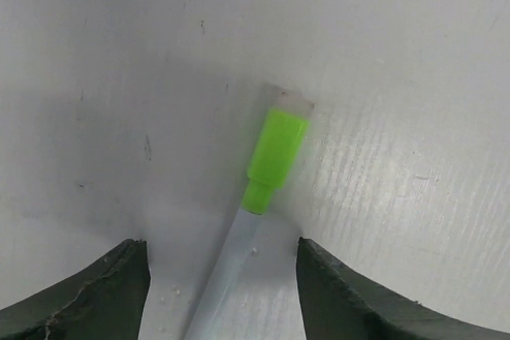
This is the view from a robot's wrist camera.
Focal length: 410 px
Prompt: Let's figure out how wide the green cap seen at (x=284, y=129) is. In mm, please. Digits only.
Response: 13

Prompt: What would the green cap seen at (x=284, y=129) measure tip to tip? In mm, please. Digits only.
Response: 35

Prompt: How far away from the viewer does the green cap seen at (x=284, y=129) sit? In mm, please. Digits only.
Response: 129

